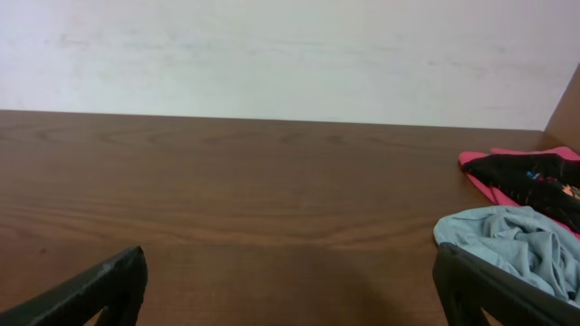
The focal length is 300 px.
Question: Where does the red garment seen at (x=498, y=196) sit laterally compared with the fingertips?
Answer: 28.6 cm right.

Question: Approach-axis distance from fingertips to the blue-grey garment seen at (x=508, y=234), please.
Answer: About 16.8 cm.

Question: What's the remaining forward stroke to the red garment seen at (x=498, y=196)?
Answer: About 27.2 cm.

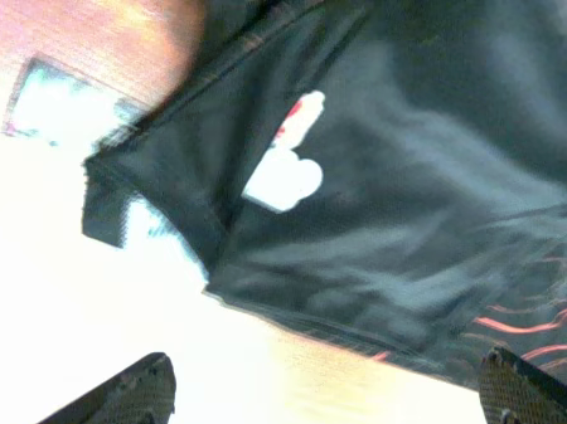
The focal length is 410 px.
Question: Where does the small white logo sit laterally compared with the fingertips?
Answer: 2.0 cm left.

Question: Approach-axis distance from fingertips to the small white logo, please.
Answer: About 11.1 cm.

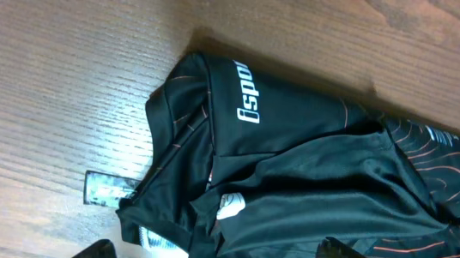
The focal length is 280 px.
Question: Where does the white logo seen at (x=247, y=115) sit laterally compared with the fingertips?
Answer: 2.0 cm right.

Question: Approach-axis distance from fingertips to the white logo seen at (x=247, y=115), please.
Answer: About 9.8 cm.

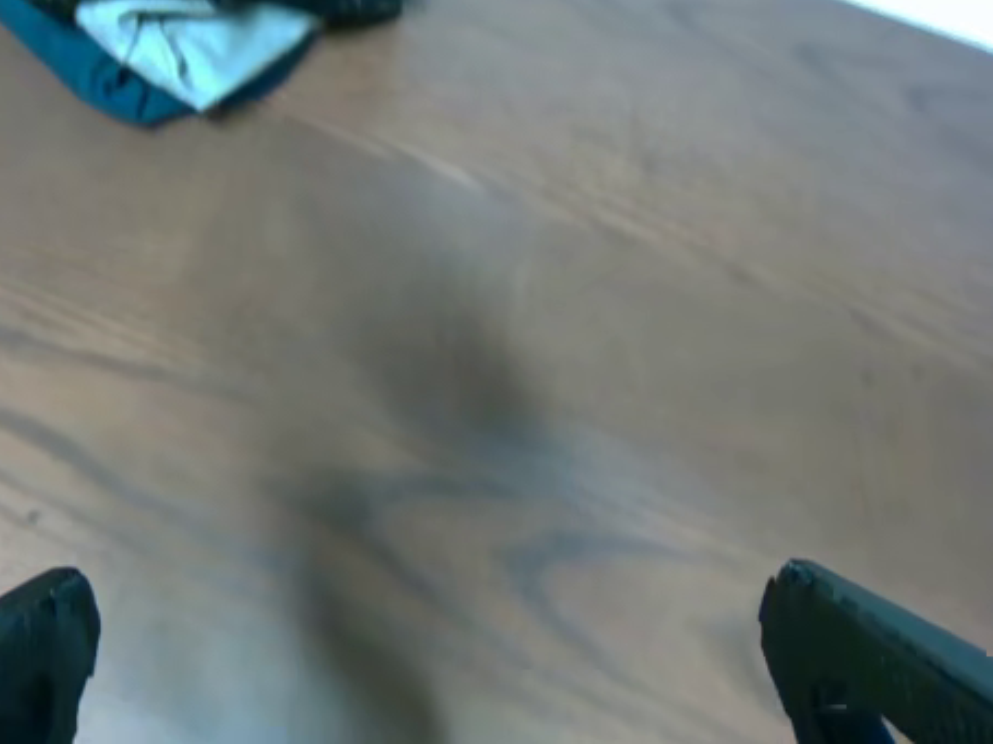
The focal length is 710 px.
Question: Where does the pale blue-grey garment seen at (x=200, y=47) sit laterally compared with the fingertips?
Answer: 12.9 cm left.

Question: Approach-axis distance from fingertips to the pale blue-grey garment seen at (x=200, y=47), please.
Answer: About 35.4 cm.

